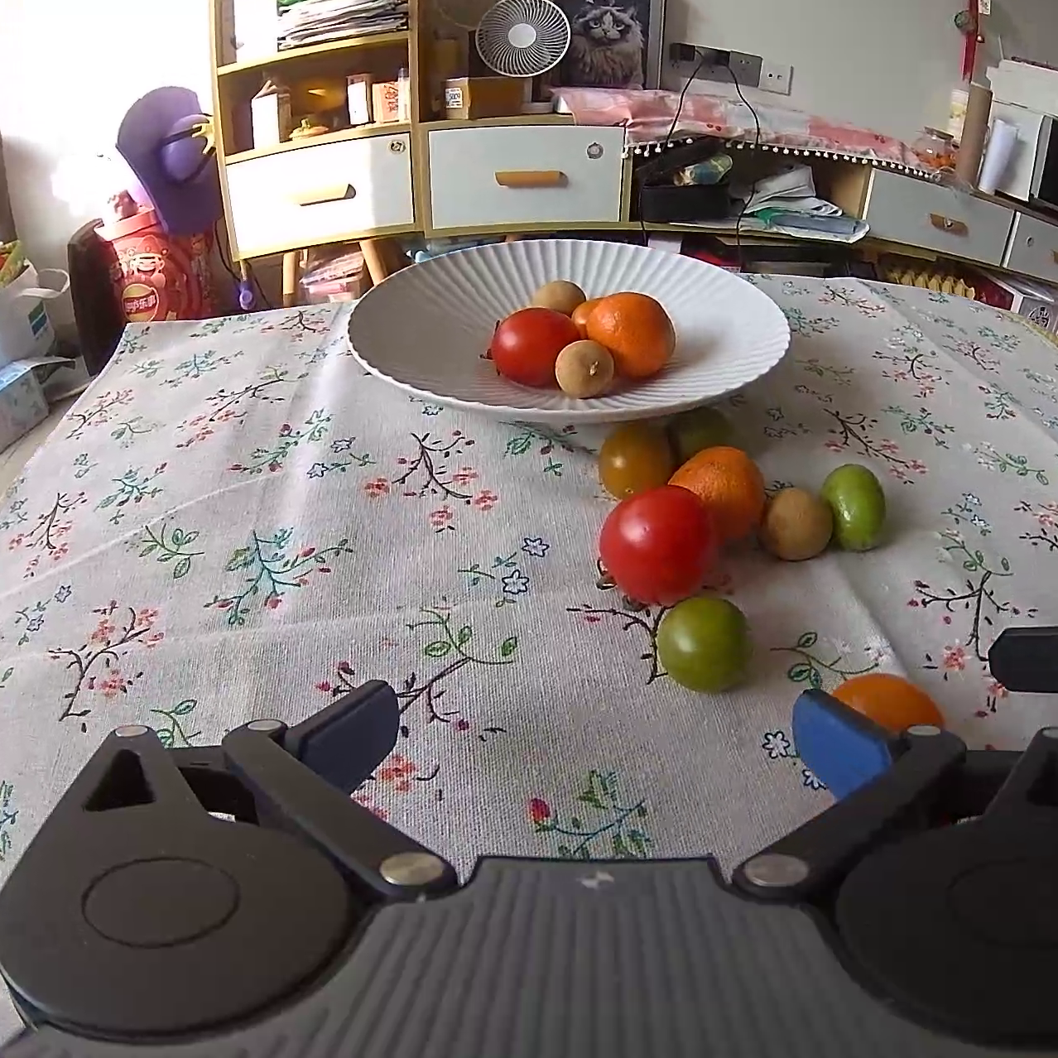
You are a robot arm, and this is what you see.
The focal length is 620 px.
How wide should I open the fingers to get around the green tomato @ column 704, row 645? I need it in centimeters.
2.7

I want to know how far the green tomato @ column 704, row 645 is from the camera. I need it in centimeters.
16.3

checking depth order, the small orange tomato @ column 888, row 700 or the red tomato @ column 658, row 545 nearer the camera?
small orange tomato

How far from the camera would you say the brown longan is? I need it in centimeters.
20.3

